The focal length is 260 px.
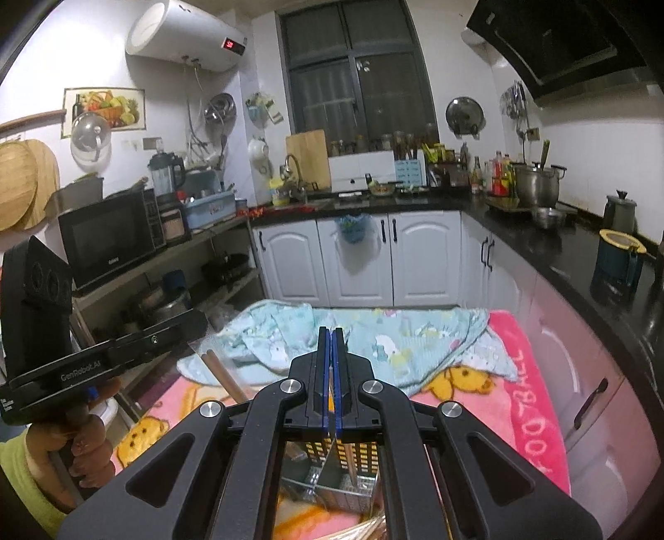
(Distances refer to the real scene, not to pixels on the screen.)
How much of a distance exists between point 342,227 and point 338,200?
1.214 feet

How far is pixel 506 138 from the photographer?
132.6cm

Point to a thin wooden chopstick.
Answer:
(350, 461)

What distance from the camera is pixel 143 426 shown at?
0.36 metres

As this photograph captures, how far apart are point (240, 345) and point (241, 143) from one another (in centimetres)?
159.5

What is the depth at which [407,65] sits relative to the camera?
143.5 centimetres

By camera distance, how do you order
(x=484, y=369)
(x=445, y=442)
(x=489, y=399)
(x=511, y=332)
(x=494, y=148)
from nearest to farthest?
(x=445, y=442) → (x=489, y=399) → (x=484, y=369) → (x=511, y=332) → (x=494, y=148)

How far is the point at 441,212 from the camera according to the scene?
1.26m

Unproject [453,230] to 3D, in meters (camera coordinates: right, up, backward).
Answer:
(0.681, 0.232, -1.273)

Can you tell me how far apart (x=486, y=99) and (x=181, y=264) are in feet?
7.93

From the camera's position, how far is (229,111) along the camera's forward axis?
145.1 centimetres

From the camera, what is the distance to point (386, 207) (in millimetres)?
1328

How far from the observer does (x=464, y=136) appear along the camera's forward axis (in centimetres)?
147.5

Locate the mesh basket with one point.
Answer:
(332, 477)

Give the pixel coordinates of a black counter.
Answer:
[560, 241]

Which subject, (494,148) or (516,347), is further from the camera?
(494,148)

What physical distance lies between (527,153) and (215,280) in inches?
83.20

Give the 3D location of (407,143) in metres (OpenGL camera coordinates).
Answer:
(0.571, 0.946, -1.641)

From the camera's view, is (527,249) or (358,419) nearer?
(358,419)

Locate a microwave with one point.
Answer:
(108,236)

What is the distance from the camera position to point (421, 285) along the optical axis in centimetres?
146.1
